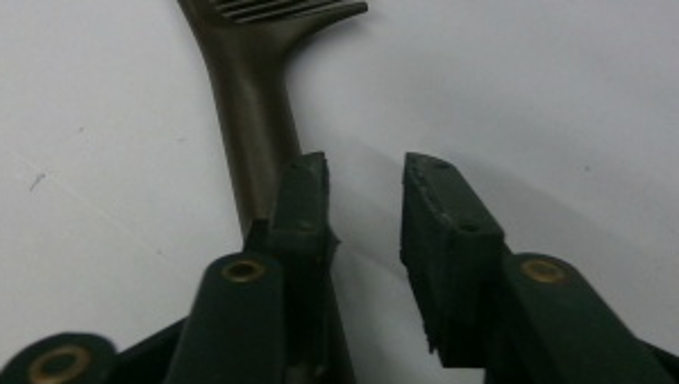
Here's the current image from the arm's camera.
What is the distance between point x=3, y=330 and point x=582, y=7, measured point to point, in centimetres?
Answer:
17.9cm
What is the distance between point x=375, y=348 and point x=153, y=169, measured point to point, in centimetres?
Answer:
7.6cm
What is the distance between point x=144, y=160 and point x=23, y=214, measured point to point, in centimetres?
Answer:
3.8cm
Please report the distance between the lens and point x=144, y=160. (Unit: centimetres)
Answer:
13.5cm
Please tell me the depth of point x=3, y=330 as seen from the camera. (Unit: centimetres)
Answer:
13.4cm
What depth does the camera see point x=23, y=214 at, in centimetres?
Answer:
13.6cm
